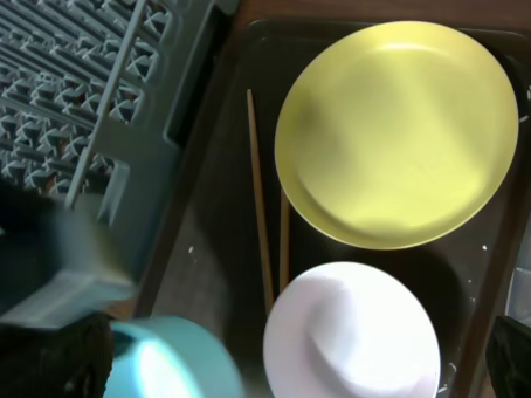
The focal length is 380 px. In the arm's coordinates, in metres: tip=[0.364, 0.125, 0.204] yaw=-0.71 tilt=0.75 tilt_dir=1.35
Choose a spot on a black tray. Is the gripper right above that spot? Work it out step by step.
Black tray: pixel (202, 280)
Where the gripper would land: (403, 313)
Offset right in the image ≈ -0.185 m
Offset up in the image ≈ 0.024 m
Image right, in the arm's axes = (cos(yaw), sin(yaw)) = (cos(-0.71), sin(-0.71)) = (0.758, -0.652)
Image up, in the arm's axes = (-sin(yaw), cos(yaw)) = (0.652, 0.758)
Move = offset right · image right + offset up · image up = -0.185 · (0.758, -0.652) + 0.024 · (0.652, 0.758) = (-0.125, 0.139) m
New position = tip + move = (0.364, 0.125) + (-0.125, 0.139) = (0.239, 0.264) m
Distance to move = √((-0.125)² + 0.139²) = 0.187 m
Lined up (within 0.02 m)? 0.187 ≥ 0.02, so no
